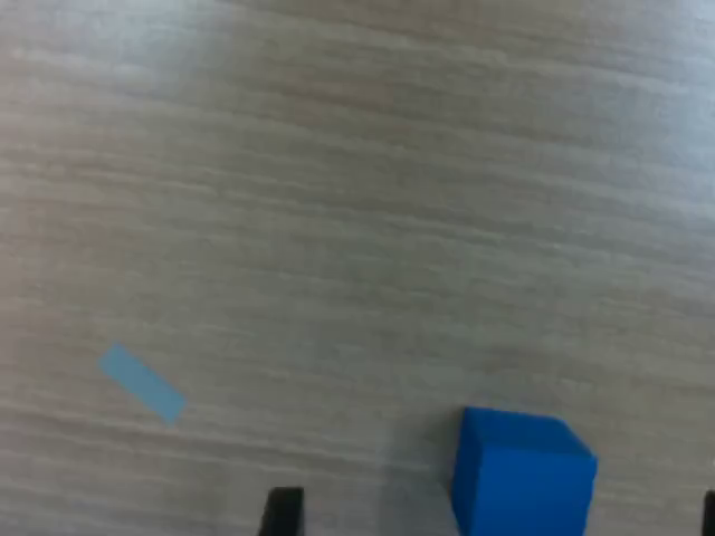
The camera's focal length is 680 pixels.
Q1. Can you tell how far the spot at (248,36) is from the camera, in centimeters?
A1. Estimated at 16.0 cm.

Q2. Compute the depth of the spot at (640,440) in camera coordinates. Measure in centimeters.
A2. The depth is 17.6 cm.

Q3. Please report the distance between the lens and the spot at (124,53). Measure in centimeters.
A3. Roughly 16.0 cm.

Q4. How far from the camera would you say the spot at (599,410) is, in centimeters?
A4. The camera is 17.5 cm from the spot at (599,410).

Q5. Calculate the distance from the spot at (418,285) to the spot at (648,369). Measure in centimeters.
A5. I'd say 6.2 cm.

Q6. Looking at this photo, what's the depth of the spot at (352,318), in centimeters?
A6. 17.0 cm or so.

Q7. How far does the camera sit from the spot at (418,285), in centimeters?
A7. I'd estimate 16.9 cm.

